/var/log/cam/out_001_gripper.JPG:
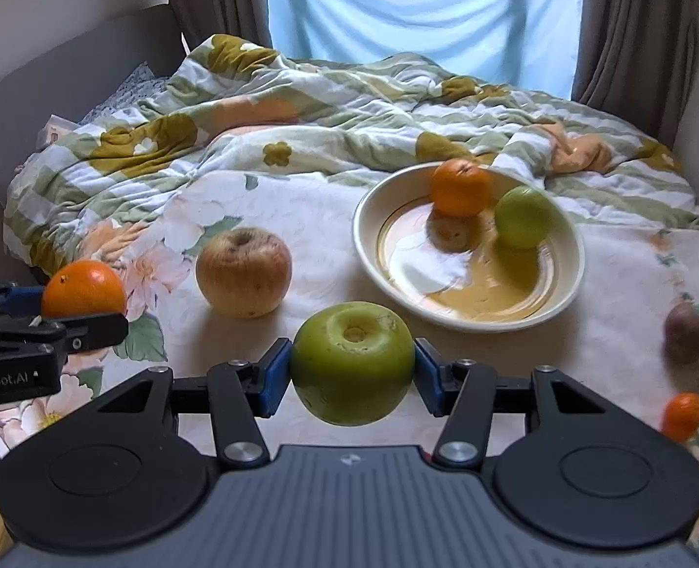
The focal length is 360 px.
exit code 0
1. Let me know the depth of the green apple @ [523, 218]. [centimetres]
Roughly 27.4 centimetres.
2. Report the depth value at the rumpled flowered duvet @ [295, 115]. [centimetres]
The rumpled flowered duvet @ [295, 115] sits about 85.7 centimetres away.
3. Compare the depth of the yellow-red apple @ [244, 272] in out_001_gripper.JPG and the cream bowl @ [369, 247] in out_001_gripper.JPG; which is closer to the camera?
The yellow-red apple.
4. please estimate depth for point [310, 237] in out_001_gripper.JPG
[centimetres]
Roughly 33.4 centimetres from the viewpoint.
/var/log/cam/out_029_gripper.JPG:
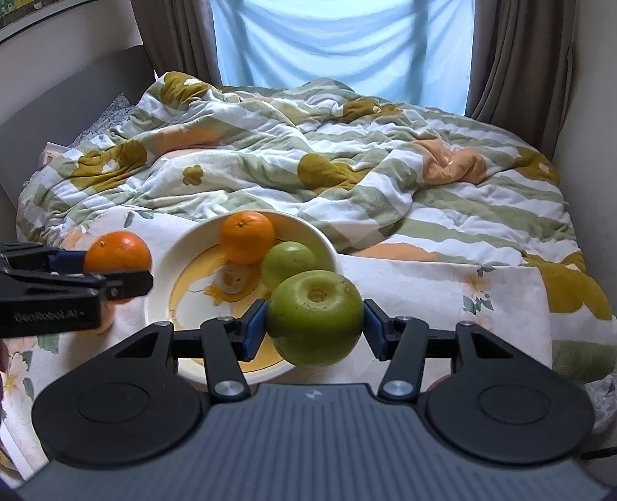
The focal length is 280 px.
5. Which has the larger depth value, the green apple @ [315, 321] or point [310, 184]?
Point [310, 184], I'd say.
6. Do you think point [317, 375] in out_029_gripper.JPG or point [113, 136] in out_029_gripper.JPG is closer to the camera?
It's point [317, 375] in out_029_gripper.JPG.
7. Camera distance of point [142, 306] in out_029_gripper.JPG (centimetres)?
Depth: 27.9 centimetres.
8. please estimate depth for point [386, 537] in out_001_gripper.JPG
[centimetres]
Approximately 4.1 centimetres.
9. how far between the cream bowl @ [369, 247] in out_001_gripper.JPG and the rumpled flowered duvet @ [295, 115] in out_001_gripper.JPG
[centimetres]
70.8 centimetres or so.
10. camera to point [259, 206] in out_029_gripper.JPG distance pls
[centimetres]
Maybe 66.1 centimetres.
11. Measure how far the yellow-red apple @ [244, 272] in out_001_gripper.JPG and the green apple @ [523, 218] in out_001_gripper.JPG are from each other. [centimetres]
Roughly 22.2 centimetres.
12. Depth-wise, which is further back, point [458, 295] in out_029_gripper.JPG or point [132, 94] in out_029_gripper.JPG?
Looks like point [132, 94] in out_029_gripper.JPG.
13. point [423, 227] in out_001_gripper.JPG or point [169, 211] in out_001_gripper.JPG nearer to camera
Point [423, 227] in out_001_gripper.JPG is closest.
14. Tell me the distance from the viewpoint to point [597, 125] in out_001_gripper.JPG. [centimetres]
The camera is 84.6 centimetres from point [597, 125] in out_001_gripper.JPG.
